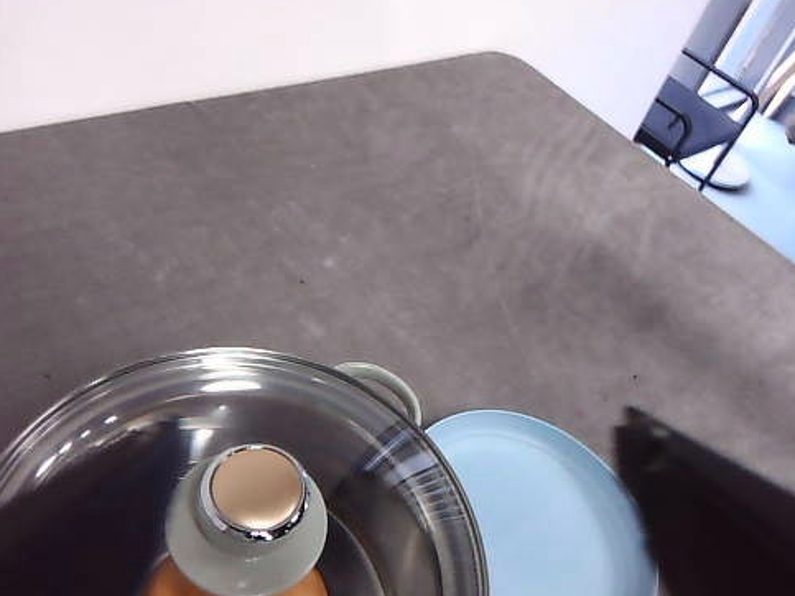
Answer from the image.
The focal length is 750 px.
Q1. Camera distance of the plate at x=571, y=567? (in meters)
A1. 0.098 m from the camera.

Q2. Determine if the plate is positioned left of the end effector. (yes/no)
A2. no

